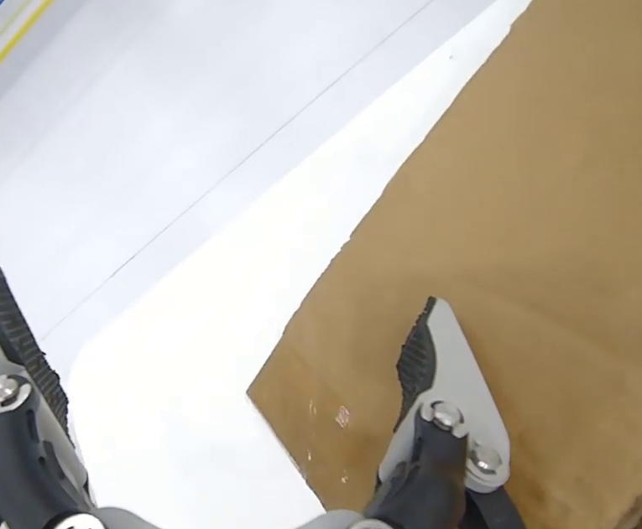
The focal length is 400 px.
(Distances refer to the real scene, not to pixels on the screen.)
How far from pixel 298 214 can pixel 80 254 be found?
130.6 centimetres

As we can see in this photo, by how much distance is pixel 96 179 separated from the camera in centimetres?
138.5

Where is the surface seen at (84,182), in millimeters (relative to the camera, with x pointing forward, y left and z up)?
(1400, 894, 326)

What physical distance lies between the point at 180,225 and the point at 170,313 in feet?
3.181

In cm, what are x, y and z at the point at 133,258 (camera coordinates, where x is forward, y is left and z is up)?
(125.3, 61.7, 2.3)

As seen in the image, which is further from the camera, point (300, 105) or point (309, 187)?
point (300, 105)

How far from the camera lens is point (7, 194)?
4.985ft

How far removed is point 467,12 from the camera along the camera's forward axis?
1.164m

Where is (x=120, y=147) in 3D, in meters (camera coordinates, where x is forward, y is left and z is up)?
(1.392, 0.733, 0.443)

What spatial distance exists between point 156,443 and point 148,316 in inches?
4.13

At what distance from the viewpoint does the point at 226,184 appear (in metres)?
1.220

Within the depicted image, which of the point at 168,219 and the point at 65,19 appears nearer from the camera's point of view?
the point at 168,219

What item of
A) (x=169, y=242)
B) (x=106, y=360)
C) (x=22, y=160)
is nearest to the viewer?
(x=106, y=360)

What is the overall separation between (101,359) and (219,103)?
3.860 ft

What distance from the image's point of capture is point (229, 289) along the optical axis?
31.6 centimetres

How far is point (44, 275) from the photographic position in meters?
1.334

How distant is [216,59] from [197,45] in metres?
0.126

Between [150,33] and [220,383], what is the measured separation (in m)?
1.693

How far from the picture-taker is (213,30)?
4.635 feet

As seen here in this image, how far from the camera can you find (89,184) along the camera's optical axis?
1.390m

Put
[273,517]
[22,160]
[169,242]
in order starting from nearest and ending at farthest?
[273,517]
[169,242]
[22,160]

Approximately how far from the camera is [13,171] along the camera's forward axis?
60.97 inches

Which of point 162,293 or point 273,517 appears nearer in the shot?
point 273,517
